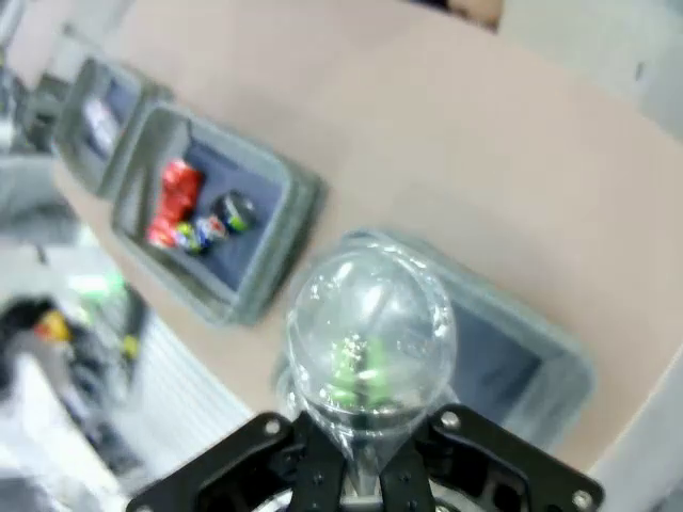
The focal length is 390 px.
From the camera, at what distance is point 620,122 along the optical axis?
34.1 centimetres

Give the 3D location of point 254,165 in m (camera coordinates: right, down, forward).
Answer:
(-0.116, -0.136, 0.513)

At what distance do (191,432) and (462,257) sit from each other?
68.9cm

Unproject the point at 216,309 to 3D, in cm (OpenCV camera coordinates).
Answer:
(-16.1, 5.8, 48.9)

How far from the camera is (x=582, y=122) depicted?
0.360 meters

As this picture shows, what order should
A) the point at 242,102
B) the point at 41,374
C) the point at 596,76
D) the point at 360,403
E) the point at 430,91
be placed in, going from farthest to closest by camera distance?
the point at 596,76 → the point at 41,374 → the point at 242,102 → the point at 430,91 → the point at 360,403

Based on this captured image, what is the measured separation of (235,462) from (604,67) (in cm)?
157.6

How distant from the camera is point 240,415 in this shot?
27.99 inches

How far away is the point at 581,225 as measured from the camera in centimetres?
36.5

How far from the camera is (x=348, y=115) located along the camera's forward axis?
47.0cm

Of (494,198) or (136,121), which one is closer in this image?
(494,198)

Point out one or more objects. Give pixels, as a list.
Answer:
- clear bottle [368, 341]

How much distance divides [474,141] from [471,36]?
14.3 cm

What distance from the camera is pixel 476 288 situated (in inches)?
13.31

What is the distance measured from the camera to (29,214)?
1538mm

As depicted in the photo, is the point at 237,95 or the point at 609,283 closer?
the point at 609,283

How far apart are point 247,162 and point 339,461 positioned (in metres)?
0.489

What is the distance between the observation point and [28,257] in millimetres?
663
